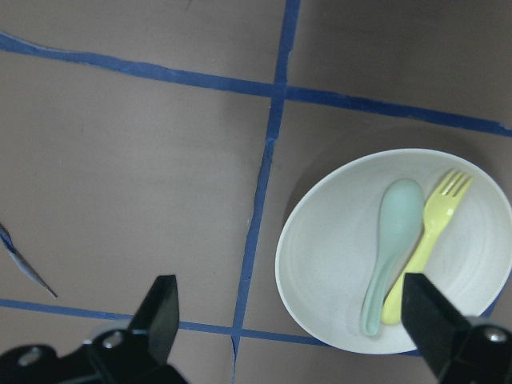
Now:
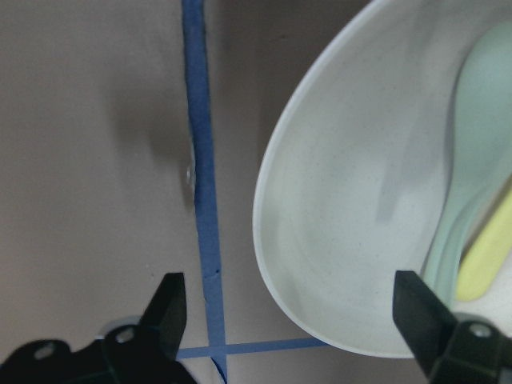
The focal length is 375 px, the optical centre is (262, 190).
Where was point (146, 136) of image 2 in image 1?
[233, 200]
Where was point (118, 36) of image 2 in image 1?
[234, 158]
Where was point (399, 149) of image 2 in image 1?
[353, 228]
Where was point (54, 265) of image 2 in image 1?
[166, 256]
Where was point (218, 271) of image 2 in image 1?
[249, 277]
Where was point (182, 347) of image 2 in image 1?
[215, 324]
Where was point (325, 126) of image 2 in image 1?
[317, 210]
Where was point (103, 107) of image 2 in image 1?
[219, 185]
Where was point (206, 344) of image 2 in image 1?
[231, 325]
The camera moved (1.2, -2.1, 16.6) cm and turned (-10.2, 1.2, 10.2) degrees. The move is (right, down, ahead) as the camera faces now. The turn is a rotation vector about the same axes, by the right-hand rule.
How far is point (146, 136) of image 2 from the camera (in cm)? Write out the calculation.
Same point in image 1: (233, 200)
Lens distortion: small
Without the rotation = (233, 200) rotated by (10.2, -1.2, -10.2) degrees = (221, 139)
Shift in x = 221 − 146 = 75 px
Pixels from centre = 221 − 262 = -41 px
Depth = (focal length × move right − pixels from centre × move ahead) ÷ shift = (375 × 1.2 − (-41) × 16.6) ÷ 75 = (450 − (-680.6)) ÷ 75 = 1130.6 ÷ 75 = 15.1 cm
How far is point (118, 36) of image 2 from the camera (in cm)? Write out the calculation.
Same point in image 1: (234, 158)
Lens distortion: small
Without the rotation = (234, 158) rotated by (10.2, -1.2, -10.2) degrees = (214, 96)
Shift in x = 214 − 118 = 96 px
Pixels from centre = 214 − 262 = -48 px
Depth = (focal length × move right − pixels from centre × move ahead) ÷ shift = (375 × 1.2 − (-48) × 16.6) ÷ 96 = (450 − (-796.8)) ÷ 96 = 1246.8 ÷ 96 = 13.0 cm
